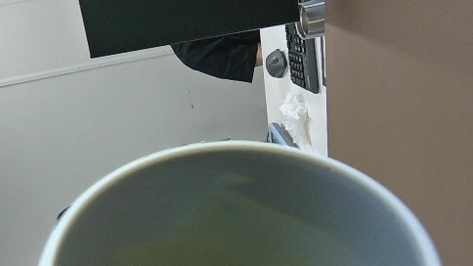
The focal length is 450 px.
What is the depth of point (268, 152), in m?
0.129
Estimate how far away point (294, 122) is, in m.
1.148
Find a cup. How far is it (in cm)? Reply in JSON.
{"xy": [194, 226], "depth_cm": 13.5}
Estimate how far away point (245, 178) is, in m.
0.133
